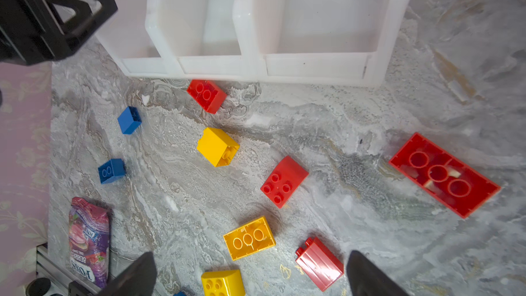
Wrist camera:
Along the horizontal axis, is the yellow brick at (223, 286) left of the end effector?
Yes.
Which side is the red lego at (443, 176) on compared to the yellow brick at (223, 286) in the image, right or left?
Right.
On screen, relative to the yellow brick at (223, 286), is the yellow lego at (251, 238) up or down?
Up.
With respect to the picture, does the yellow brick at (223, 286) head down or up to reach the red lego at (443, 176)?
Up.
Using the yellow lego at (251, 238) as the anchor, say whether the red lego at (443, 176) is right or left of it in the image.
Right.
